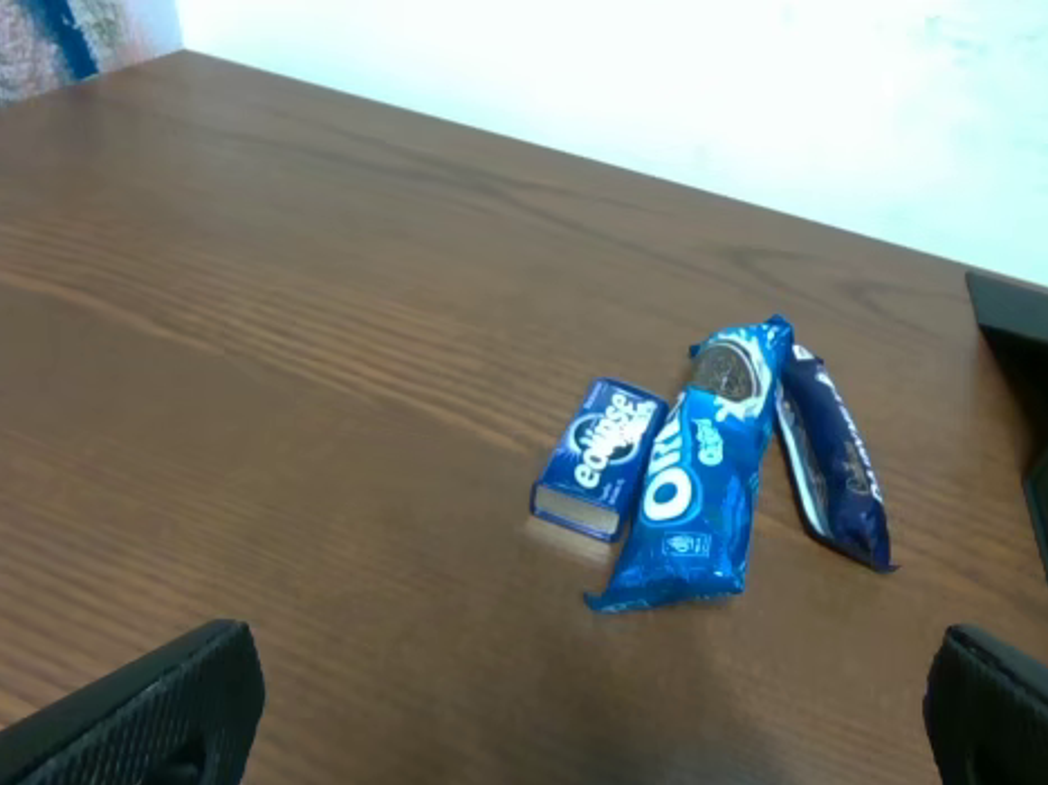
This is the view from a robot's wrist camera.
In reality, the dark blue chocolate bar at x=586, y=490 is 0.04m wide.
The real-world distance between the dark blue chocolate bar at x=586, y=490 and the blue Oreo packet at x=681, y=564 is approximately 0.05m.
